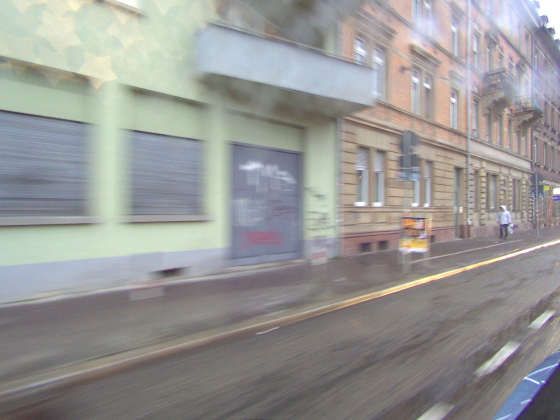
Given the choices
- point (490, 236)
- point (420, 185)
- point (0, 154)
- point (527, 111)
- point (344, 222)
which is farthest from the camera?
point (527, 111)

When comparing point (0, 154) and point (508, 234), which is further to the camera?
point (508, 234)

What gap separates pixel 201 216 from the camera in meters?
7.12

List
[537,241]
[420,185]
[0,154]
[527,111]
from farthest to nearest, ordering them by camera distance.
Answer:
[527,111] → [537,241] → [420,185] → [0,154]

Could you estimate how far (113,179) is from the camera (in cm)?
595

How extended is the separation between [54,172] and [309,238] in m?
6.27

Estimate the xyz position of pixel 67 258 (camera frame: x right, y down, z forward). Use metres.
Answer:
(-3.46, 0.76, 5.45)

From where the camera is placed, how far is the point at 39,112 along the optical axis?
5285mm

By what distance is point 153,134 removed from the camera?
669cm

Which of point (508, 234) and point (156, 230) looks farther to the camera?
point (508, 234)

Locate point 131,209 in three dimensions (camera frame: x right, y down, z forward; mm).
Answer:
(-2810, -11, 6390)

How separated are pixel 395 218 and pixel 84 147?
10.3 m

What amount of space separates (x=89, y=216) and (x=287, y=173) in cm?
506

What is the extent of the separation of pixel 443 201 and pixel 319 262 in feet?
29.4

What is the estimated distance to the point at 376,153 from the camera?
12280mm

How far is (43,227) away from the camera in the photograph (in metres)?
5.21

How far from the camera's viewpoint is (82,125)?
5776 mm

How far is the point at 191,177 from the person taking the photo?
7.29 meters

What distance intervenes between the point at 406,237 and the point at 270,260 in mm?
3309

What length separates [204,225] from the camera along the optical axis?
7.28m

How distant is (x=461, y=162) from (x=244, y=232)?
13.2m

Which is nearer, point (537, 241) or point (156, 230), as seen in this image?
point (156, 230)

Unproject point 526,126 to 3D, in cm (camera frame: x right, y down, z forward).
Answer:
(1693, -554, 2514)
